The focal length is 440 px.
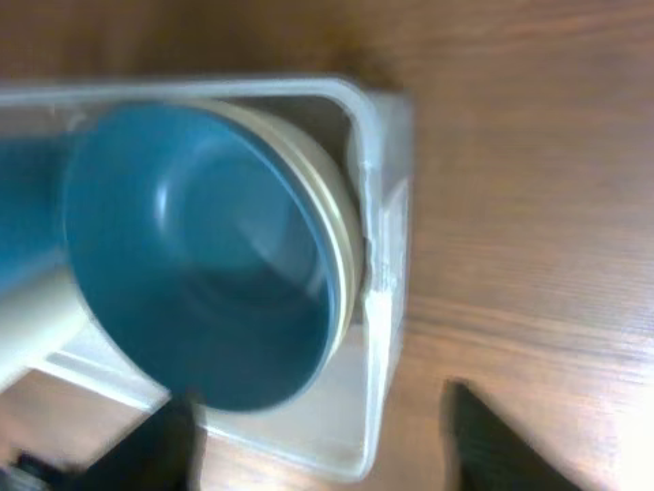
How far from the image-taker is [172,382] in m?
0.260

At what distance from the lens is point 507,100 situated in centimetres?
21.9

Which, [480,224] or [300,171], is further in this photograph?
[480,224]

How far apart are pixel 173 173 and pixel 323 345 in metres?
0.143

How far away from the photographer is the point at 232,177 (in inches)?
10.45

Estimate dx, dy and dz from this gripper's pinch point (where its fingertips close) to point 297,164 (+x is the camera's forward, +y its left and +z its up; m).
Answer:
(0.092, 0.009, 0.069)

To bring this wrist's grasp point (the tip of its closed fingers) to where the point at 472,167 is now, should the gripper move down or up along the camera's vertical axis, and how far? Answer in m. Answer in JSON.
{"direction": "up", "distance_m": 0.076}

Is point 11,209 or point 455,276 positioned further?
point 455,276

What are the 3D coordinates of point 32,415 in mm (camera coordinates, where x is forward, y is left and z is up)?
(572, 393, -226)

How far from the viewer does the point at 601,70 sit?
200 mm

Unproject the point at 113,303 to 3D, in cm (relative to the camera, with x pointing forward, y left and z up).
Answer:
(26.6, 13.1, -3.5)

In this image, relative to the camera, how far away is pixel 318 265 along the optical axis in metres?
0.264

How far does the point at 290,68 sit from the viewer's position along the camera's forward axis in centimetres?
25.6

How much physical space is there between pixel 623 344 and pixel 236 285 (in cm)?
22.6

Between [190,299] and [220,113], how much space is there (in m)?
0.151

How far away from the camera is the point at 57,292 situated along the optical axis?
0.286m

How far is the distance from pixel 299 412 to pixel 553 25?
0.231m

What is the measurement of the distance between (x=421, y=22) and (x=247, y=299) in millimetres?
190

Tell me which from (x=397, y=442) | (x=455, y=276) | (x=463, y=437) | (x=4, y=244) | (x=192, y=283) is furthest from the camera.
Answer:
(x=397, y=442)

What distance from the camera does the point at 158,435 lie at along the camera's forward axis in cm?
6.9

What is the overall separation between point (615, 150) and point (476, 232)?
0.075 m

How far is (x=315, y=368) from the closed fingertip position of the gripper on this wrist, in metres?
0.115

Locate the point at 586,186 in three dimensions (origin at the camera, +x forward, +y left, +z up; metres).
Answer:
(0.219, -0.127, 0.029)

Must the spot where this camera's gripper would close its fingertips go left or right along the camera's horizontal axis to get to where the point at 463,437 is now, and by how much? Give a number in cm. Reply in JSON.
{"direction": "right", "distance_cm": 2.8}

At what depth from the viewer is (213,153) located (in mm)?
258

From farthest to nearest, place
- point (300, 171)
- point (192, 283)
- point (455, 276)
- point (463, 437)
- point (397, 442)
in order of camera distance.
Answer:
point (397, 442) > point (192, 283) > point (455, 276) > point (300, 171) > point (463, 437)

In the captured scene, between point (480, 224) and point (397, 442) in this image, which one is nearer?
point (480, 224)
